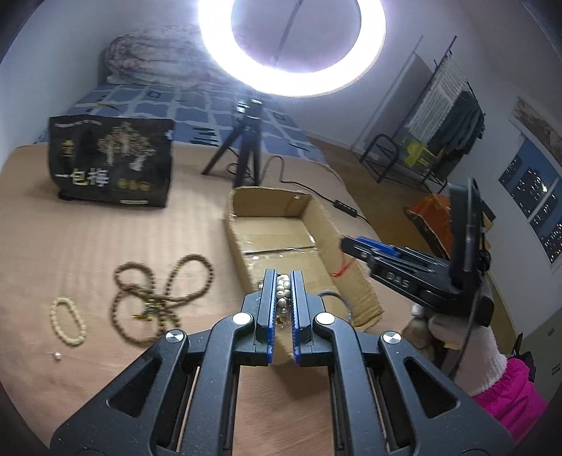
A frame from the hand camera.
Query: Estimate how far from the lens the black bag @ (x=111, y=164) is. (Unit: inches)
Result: That's 9.6in.
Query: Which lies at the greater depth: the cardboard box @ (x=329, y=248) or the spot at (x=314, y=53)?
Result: The cardboard box @ (x=329, y=248) is further.
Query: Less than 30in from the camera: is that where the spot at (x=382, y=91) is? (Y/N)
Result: N
